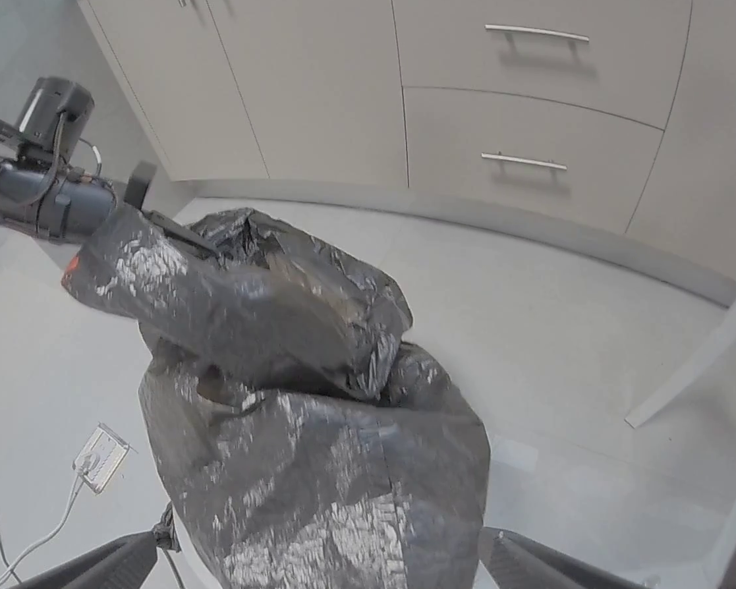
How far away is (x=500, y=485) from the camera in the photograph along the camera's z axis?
436 millimetres

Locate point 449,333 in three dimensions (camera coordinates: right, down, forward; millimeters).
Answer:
(150, 68, 623)

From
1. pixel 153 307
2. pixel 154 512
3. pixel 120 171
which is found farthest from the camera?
pixel 120 171

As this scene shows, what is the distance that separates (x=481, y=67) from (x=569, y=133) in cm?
17.8

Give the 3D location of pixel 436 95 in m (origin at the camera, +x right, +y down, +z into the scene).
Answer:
(0.129, -0.357, 0.590)

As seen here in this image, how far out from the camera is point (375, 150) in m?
0.72

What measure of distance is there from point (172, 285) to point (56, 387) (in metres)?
0.85

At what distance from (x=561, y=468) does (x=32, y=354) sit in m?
1.32

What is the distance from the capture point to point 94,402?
1.900ft

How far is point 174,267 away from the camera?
0.505ft

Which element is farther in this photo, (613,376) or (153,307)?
(613,376)

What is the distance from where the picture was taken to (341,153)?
0.76 m

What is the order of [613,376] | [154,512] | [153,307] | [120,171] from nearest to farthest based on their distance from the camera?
[153,307]
[154,512]
[613,376]
[120,171]

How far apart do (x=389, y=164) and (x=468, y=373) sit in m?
0.46

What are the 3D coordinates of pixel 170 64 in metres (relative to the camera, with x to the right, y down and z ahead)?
(-0.445, -0.587, 0.687)

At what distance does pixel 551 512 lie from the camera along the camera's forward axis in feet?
1.31

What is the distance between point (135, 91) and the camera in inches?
30.43

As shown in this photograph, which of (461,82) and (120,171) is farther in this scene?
(120,171)

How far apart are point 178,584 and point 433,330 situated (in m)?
0.61

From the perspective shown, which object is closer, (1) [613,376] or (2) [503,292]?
(1) [613,376]

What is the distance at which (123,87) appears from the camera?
2.517 feet

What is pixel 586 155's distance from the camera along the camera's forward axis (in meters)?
0.55

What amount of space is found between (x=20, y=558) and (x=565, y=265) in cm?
132.4
